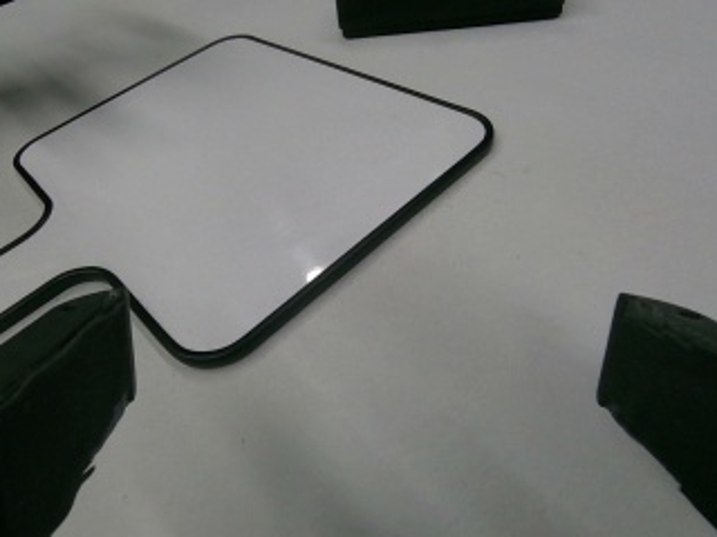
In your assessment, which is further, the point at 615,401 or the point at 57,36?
the point at 57,36

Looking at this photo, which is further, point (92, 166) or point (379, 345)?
point (92, 166)

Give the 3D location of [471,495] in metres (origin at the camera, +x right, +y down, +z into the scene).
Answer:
(0.028, 0.056, 0.123)

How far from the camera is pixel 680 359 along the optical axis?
2.89 inches

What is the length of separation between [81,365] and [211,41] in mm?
308

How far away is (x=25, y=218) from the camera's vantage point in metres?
0.217

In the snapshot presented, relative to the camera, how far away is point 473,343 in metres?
0.151

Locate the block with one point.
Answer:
(447, 12)

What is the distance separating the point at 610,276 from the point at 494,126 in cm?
8.9

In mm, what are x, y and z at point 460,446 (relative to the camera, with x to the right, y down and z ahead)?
(26, 47, 131)

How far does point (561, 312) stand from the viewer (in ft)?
0.506

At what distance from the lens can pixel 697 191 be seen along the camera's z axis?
180mm

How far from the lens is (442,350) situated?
0.493 ft

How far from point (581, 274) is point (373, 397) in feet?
0.258

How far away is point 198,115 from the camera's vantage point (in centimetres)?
25.2

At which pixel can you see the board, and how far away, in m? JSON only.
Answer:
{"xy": [256, 168], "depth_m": 0.215}

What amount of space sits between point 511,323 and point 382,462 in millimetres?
58

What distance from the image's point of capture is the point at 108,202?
0.697ft

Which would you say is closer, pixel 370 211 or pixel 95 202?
pixel 370 211
